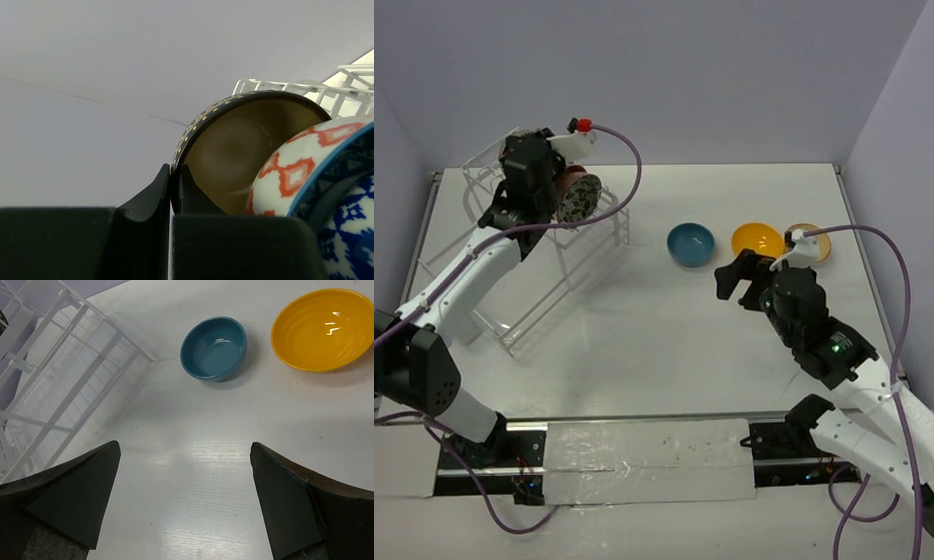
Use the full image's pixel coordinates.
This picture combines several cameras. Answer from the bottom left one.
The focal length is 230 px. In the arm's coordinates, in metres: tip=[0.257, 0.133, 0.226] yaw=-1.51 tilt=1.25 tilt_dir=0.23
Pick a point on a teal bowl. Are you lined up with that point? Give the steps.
Teal bowl: at (212, 348)
Where the gripper would land if lowered straight down: (257, 475)
Gap right in the picture ≈ -0.058 m
Gap up in the picture ≈ 0.231 m
Picture right, in the arm's axes = (cos(yaw), sin(yaw)) = (cos(-1.51), sin(-1.51)) = (0.061, -0.998)
Picture up, in the arm's axes = (-sin(yaw), cos(yaw)) = (0.998, 0.061)
Move = gap right × picture right + gap up × picture up = -0.058 × (0.061, -0.998) + 0.231 × (0.998, 0.061) = (0.227, 0.072) m
New position = tip + move = (0.257, 0.133) + (0.227, 0.072) = (0.484, 0.205) m
Length of the move = √(0.227² + 0.072²) = 0.238 m
Lined up (within 0.02 m)? 0.238 ≥ 0.02, so no
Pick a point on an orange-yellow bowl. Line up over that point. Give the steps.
Orange-yellow bowl: at (321, 329)
Where the gripper would land if lowered straight down: (257, 475)
Gap right in the picture ≈ 0.117 m
Gap up in the picture ≈ 0.203 m
Picture right, in the arm's axes = (cos(yaw), sin(yaw)) = (cos(-1.51), sin(-1.51)) = (0.061, -0.998)
Picture up, in the arm's axes = (-sin(yaw), cos(yaw)) = (0.998, 0.061)
Move = gap right × picture right + gap up × picture up = 0.117 × (0.061, -0.998) + 0.203 × (0.998, 0.061) = (0.210, -0.104) m
New position = tip + move = (0.257, 0.133) + (0.210, -0.104) = (0.467, 0.029) m
Length of the move = √(0.210² + (-0.104)²) = 0.234 m
Lined up before moving (within 0.02 m)? 0.234 ≥ 0.02, so no
